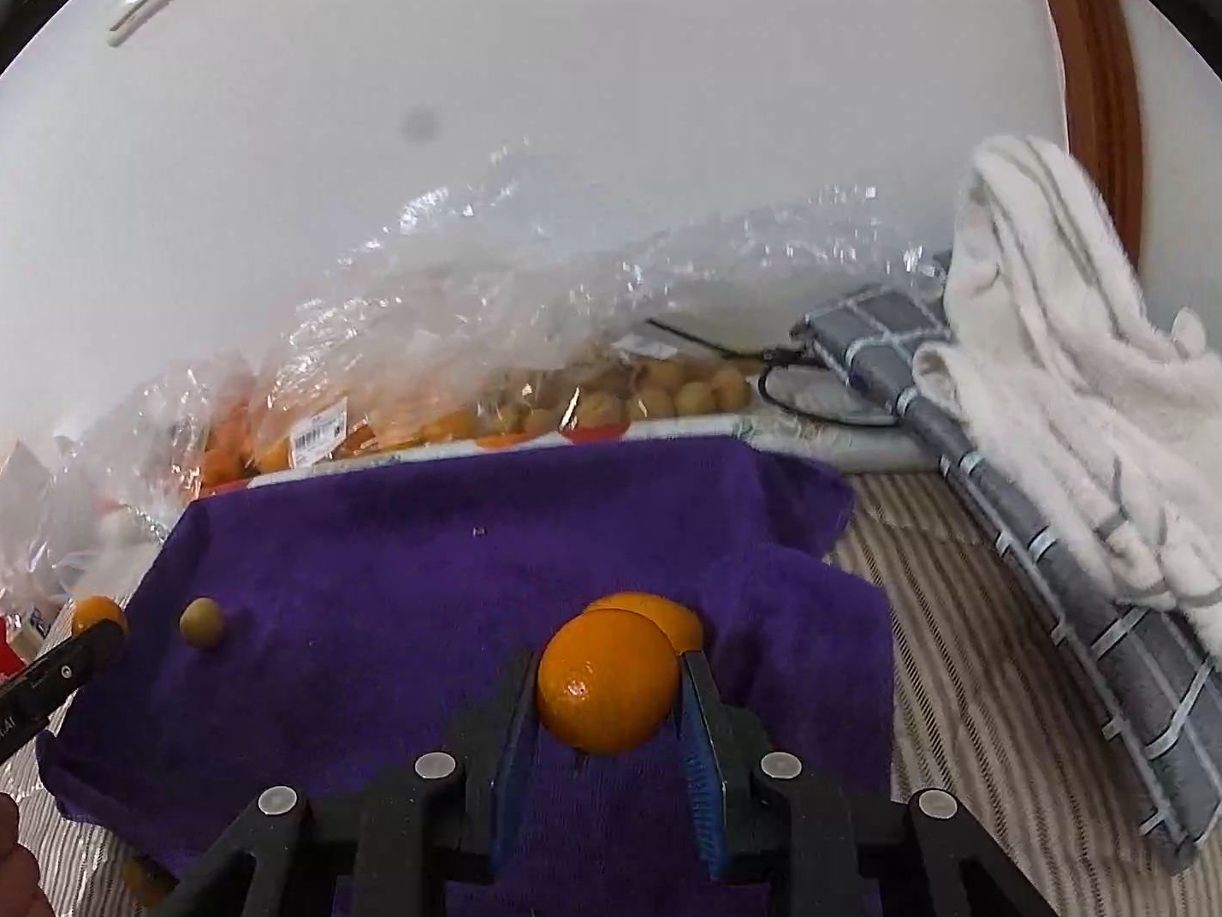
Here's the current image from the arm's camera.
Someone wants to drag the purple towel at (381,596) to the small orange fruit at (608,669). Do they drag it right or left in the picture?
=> right
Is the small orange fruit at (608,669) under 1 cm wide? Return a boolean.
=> false
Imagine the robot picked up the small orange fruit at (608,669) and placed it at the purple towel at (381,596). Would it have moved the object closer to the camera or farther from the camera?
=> farther
